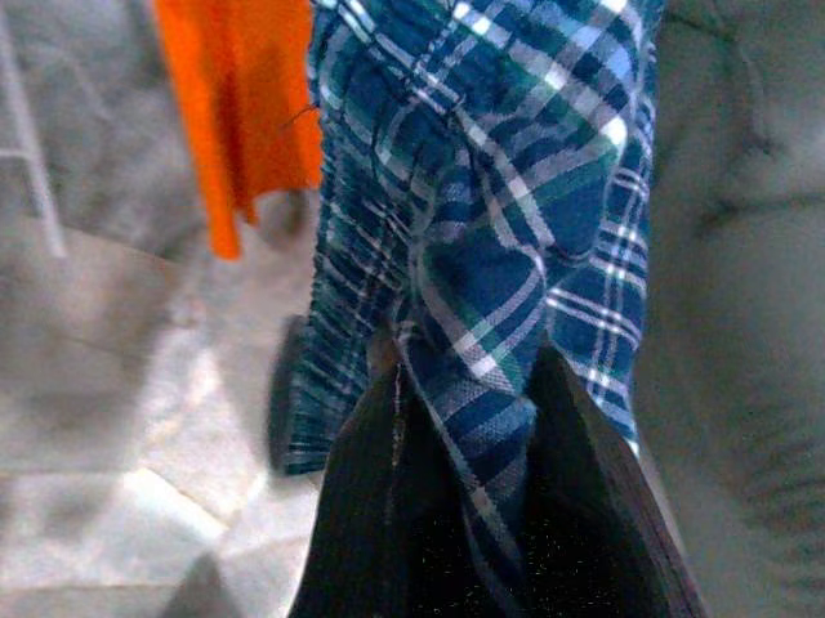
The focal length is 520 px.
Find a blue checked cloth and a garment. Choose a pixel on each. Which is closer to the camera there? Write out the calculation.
Blue checked cloth: pixel (487, 122), depth ≈ 8.5 cm
Garment: pixel (585, 518), depth ≈ 5.6 cm
Depths: 5.6 < 8.5
Closer: garment
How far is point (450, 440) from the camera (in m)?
0.06
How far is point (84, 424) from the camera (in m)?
0.80
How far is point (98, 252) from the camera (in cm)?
94.8
